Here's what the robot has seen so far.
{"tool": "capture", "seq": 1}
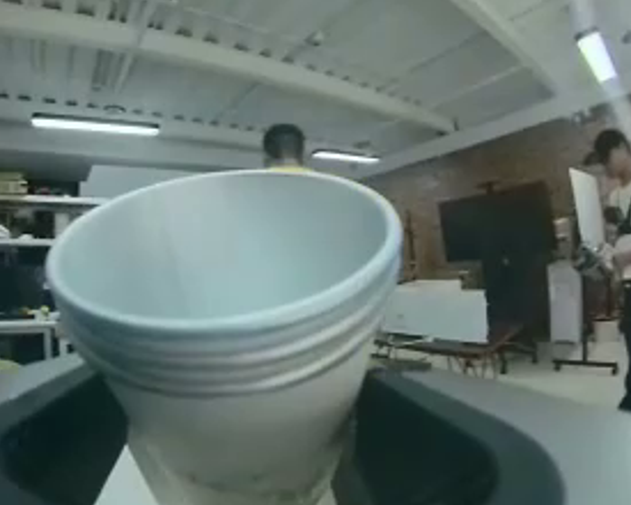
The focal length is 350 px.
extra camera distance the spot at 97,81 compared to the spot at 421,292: 0.6 m
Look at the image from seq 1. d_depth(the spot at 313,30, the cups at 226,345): 2.3 m
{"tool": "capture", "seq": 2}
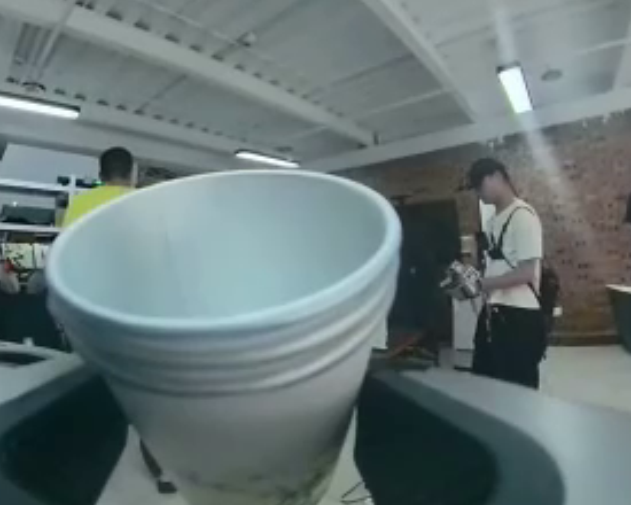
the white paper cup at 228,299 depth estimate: 0.1 m
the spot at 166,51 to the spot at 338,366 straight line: 2.9 m
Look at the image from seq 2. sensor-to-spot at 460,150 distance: 4.4 m
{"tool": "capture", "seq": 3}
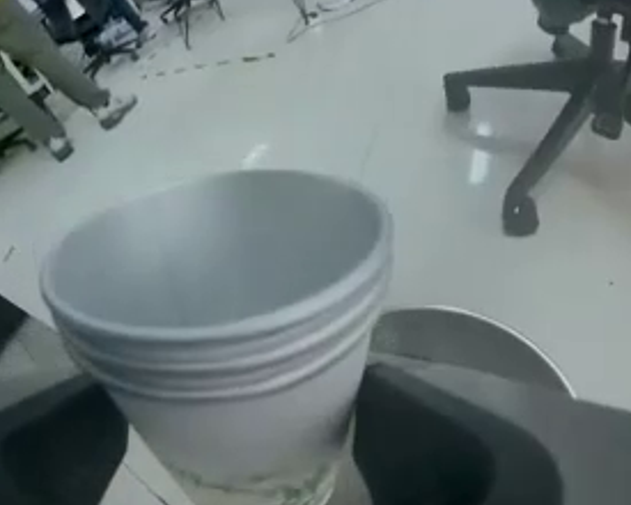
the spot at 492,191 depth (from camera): 0.7 m
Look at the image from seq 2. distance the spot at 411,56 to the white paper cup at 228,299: 3.4 m
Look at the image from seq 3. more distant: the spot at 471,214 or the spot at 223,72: the spot at 223,72
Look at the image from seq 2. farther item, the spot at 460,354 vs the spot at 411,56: the spot at 460,354
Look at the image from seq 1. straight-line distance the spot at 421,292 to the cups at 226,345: 1.9 m
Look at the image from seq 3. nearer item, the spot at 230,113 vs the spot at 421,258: the spot at 421,258
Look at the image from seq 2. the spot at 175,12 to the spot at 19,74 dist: 1.9 m
